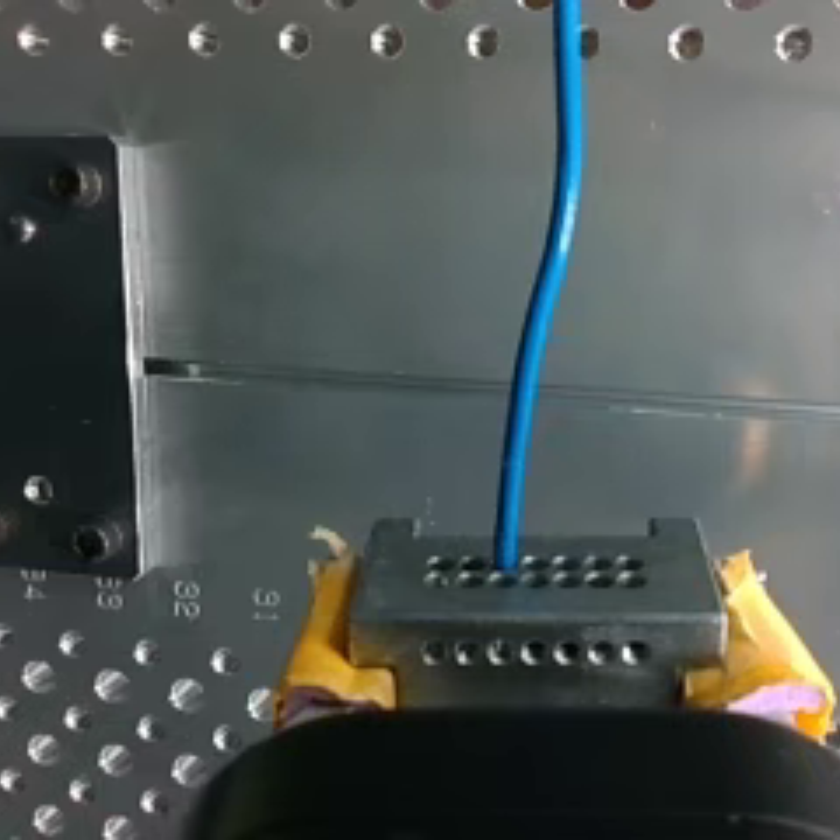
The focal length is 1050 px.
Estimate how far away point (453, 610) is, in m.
0.124
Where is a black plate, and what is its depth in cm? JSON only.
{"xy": [33, 351], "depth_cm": 24.1}
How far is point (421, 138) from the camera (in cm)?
21.7
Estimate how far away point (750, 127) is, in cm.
20.4
